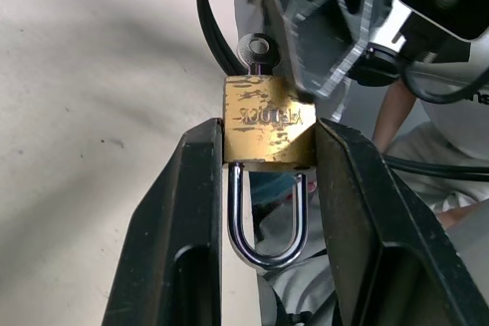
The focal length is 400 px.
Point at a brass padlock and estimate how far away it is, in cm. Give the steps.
Location: (268, 131)
Endpoints: (269, 76), (269, 170)
Size in the image = 170 - 76 = 94 px
Actual size ≈ 2.4 cm
Distance from the camera = focal length · actual size / size in the image = 400 · 2.4 / 94 = 10.2 cm
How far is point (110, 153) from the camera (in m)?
0.21
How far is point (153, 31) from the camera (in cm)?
33.2
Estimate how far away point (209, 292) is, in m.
0.06
